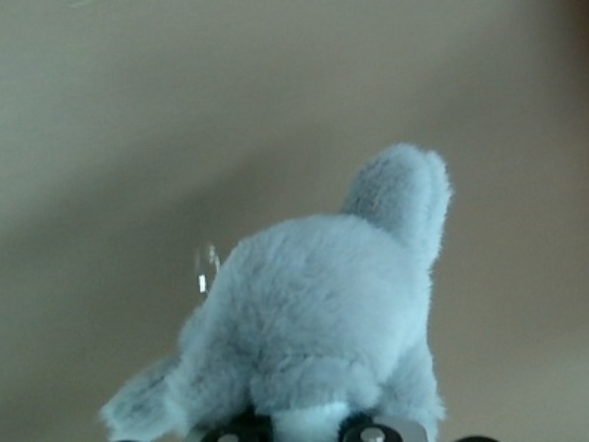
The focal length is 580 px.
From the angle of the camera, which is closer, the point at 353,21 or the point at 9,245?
the point at 353,21

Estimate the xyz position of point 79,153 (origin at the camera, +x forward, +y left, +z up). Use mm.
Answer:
(376, 134, 43)

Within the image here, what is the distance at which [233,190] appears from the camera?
38.7 cm

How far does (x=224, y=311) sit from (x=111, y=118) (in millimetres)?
266

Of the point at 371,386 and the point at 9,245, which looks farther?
the point at 9,245

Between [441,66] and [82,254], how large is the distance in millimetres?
268

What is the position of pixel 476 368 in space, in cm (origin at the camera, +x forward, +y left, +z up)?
(45.1, -14.3, -11.6)

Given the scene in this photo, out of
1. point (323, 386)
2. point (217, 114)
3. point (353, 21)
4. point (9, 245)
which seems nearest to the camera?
point (323, 386)

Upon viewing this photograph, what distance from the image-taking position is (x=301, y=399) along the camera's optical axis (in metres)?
0.120

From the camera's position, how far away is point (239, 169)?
0.381 meters

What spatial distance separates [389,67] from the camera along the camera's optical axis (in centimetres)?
35.3

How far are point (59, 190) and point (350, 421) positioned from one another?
0.312 m

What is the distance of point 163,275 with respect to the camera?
0.414m

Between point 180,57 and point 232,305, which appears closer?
point 232,305

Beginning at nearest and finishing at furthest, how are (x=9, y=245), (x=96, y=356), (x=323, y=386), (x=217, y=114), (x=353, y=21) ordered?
1. (x=323, y=386)
2. (x=353, y=21)
3. (x=217, y=114)
4. (x=9, y=245)
5. (x=96, y=356)

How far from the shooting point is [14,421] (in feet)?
1.516

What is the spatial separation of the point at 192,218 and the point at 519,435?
32.6 cm

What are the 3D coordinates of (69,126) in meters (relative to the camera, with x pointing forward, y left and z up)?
(0.369, 0.139, 0.059)

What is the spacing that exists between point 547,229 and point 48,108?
0.342m

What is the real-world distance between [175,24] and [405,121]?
0.504 ft

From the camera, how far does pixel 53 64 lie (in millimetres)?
353

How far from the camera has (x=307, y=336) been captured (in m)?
0.126

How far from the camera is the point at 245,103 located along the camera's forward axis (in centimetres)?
36.3
